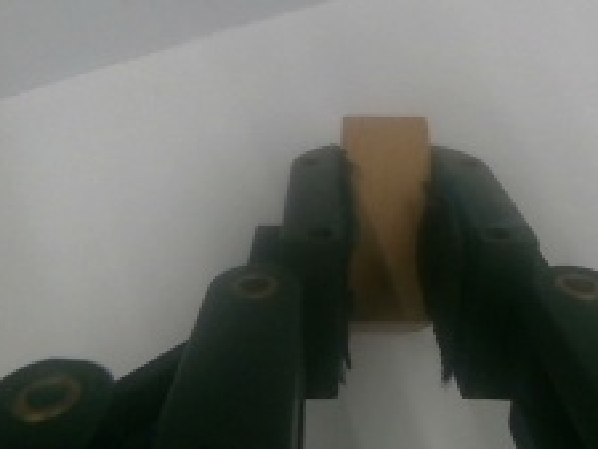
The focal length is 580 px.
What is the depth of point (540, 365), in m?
0.066
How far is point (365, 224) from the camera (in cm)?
9.6
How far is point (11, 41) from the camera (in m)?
0.124
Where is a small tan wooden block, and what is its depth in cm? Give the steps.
Pixel: (386, 144)
Edges: (385, 118), (385, 322)
Size in the image = 322 − 118 = 204 px
Real size ≈ 3.5 cm
Distance from the camera = focal length × real size ÷ size in the image = 580 × 3.5 ÷ 204 = 10.0 cm
